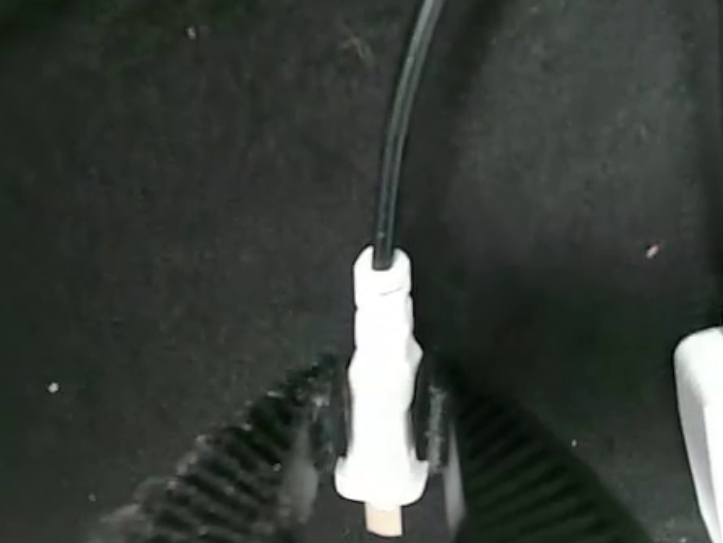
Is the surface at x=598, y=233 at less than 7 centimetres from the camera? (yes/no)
No
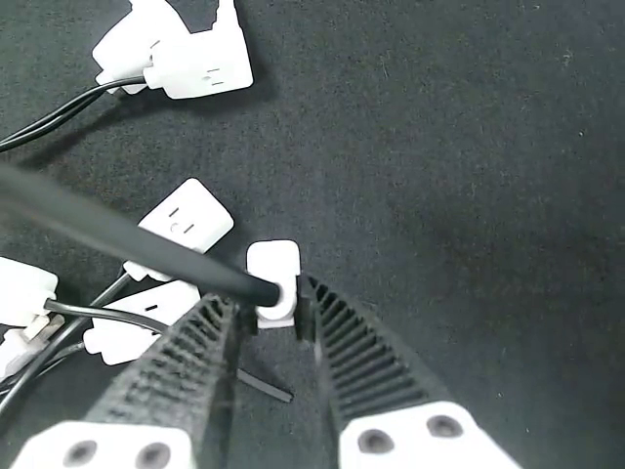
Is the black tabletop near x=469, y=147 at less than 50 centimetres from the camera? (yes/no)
Yes
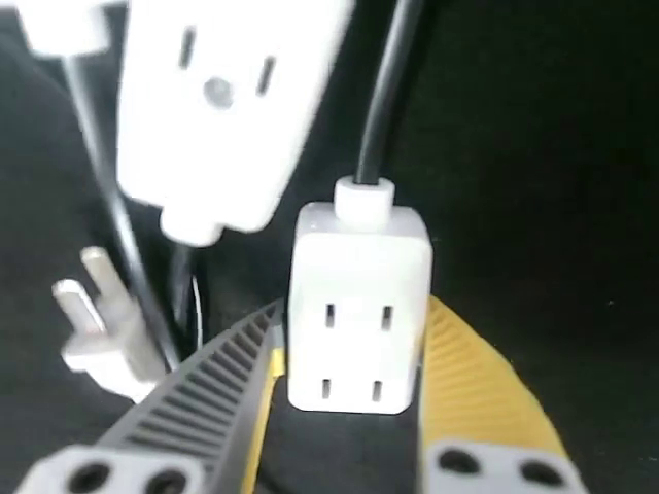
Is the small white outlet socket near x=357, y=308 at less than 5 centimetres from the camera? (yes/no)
No
